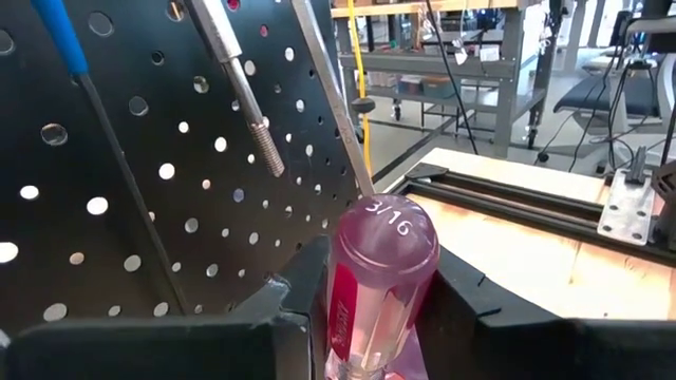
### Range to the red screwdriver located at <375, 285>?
7.7cm

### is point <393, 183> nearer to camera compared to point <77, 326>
nope

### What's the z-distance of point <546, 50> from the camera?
196.9cm

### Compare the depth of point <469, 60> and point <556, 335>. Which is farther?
point <469, 60>

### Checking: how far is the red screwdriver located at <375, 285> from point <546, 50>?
239.2cm

